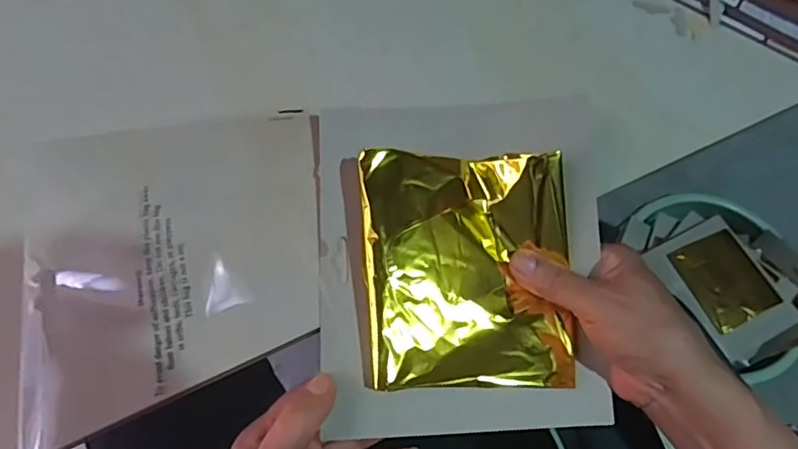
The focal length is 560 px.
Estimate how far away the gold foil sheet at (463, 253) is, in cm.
31.6
